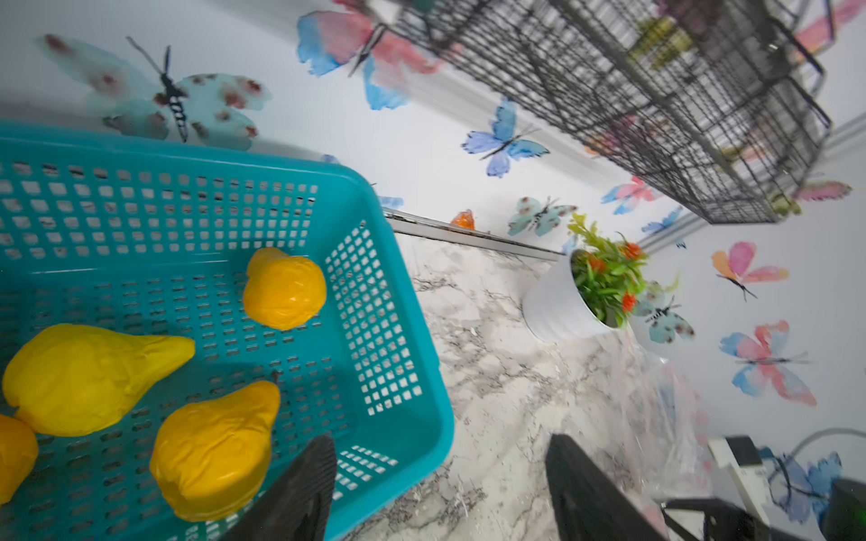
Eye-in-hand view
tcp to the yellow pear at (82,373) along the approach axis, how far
74 millimetres.
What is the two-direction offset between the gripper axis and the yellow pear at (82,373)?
Left: 210 millimetres; down: 41 millimetres.
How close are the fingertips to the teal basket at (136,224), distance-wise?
282 millimetres.
